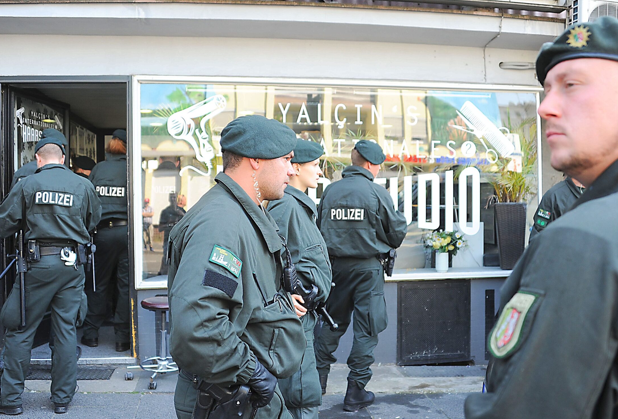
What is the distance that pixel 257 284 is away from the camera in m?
2.33

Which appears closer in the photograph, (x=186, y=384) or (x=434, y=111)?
(x=186, y=384)

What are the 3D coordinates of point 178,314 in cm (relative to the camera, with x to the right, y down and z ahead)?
(-44, 36, 204)

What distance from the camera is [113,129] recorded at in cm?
1057

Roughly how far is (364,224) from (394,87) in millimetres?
1892

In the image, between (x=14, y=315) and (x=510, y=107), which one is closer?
(x=14, y=315)

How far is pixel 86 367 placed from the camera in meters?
5.98

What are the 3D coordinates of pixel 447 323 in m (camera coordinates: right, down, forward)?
(1.48, 1.22, 6.33)

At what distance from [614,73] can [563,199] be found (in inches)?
135

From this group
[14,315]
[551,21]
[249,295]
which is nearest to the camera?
[249,295]

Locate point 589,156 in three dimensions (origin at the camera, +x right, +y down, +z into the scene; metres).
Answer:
(0.57, -0.11, 1.20)

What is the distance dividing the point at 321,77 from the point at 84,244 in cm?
281

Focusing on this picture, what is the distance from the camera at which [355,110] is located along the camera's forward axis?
6337 millimetres

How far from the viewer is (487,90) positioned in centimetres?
649

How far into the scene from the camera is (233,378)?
211 centimetres

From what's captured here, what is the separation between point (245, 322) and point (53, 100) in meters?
6.13

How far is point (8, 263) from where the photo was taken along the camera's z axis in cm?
582

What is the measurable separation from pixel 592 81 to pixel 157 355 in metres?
5.48

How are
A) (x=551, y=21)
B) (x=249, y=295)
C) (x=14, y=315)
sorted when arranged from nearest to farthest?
(x=249, y=295) < (x=14, y=315) < (x=551, y=21)

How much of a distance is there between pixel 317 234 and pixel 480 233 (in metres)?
3.40

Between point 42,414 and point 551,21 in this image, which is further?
point 551,21

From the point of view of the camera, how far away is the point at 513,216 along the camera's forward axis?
648 cm

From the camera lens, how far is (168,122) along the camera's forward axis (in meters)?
6.10
